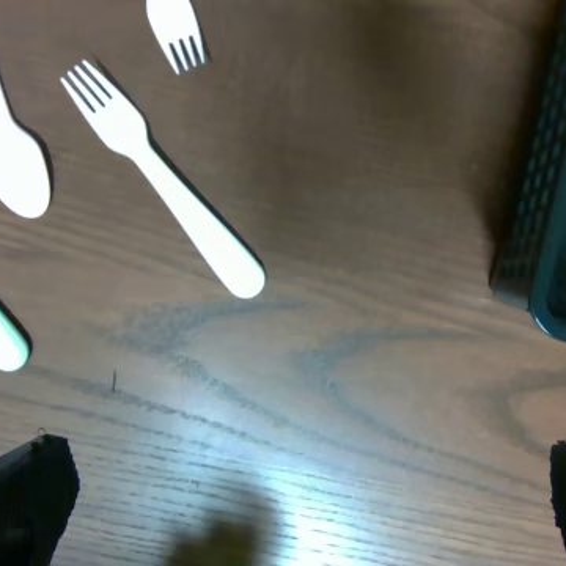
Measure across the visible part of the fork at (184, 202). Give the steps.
True size: about 16.7 cm
Opposite edges: (73, 69), (258, 291)
Apparent size = sqrt((258 - 73)^2 + (291 - 69)^2) = 289 px
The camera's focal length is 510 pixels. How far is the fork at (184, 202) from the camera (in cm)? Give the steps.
Depth = focal length * true size / apparent size = 510 * 16.7 / 289 = 29.5 cm
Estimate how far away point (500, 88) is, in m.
0.303
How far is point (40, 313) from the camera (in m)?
0.293
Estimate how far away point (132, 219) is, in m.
0.295
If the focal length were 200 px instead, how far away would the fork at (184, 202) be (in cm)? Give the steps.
Depth = focal length * true size / apparent size = 200 * 16.7 / 289 = 11.6 cm
